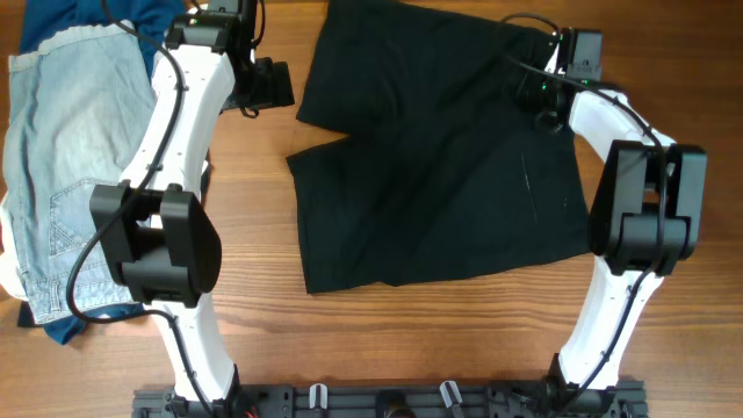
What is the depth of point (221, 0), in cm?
64.2
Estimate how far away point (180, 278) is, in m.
0.51
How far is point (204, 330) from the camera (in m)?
0.60
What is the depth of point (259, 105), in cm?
76.6
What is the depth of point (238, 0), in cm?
64.2
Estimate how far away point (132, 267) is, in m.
0.51
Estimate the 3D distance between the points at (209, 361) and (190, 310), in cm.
10.9
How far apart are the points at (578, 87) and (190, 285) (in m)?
0.56
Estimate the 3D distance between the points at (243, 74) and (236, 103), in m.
0.10
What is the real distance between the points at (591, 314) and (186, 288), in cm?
46.0
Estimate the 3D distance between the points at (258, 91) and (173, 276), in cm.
33.5
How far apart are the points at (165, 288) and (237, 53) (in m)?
0.27
